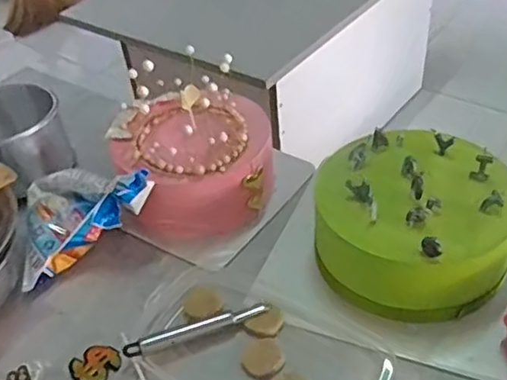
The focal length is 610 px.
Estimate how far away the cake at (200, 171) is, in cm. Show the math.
Opposite edges: (109, 150), (273, 150)
Real size: about 18.4 cm
Apparent size = 273 - 109 = 164 px
Depth = focal length * real size / apparent size = 610 * 18.4 / 164 = 68.4 cm
